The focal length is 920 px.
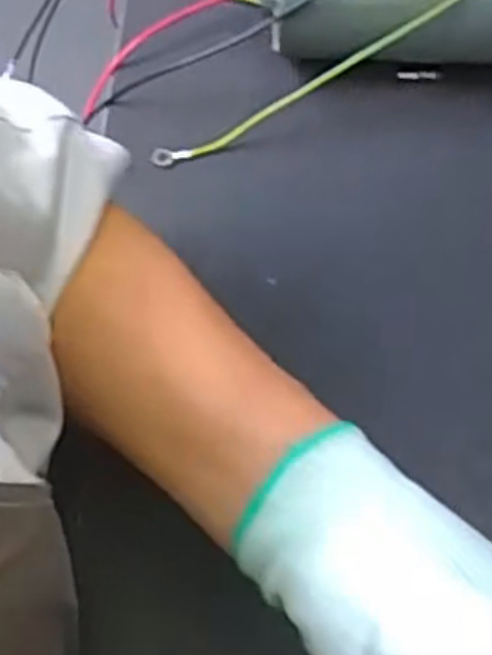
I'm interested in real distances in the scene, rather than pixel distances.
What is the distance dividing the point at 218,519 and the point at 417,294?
18.8 centimetres

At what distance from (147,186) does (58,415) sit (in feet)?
0.643

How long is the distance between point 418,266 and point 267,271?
76 millimetres

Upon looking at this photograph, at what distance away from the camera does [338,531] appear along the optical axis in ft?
0.941

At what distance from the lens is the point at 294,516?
0.295m

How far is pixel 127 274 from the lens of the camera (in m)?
0.341

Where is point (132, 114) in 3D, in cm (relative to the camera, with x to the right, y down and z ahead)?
(-6.5, -12.3, 52.2)

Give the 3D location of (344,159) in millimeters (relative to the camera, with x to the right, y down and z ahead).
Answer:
(52, -90, 489)

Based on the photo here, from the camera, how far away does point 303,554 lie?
0.291 m

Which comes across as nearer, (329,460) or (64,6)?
(329,460)

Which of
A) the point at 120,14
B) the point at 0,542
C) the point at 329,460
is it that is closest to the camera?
the point at 0,542

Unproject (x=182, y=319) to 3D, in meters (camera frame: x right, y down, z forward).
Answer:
(-0.023, -0.003, 0.334)

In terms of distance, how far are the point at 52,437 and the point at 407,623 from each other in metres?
0.148

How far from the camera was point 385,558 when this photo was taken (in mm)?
279

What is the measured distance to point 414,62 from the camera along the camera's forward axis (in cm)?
50.5

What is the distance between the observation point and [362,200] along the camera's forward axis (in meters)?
0.480

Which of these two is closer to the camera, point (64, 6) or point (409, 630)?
point (409, 630)

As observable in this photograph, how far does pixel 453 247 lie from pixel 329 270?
0.208 ft

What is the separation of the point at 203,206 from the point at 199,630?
0.216 meters

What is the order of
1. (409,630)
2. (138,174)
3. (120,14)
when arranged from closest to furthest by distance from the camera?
(409,630)
(138,174)
(120,14)

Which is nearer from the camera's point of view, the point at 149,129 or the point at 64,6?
the point at 149,129

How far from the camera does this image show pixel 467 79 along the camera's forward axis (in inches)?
19.96

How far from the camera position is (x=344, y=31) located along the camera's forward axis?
50.3 cm
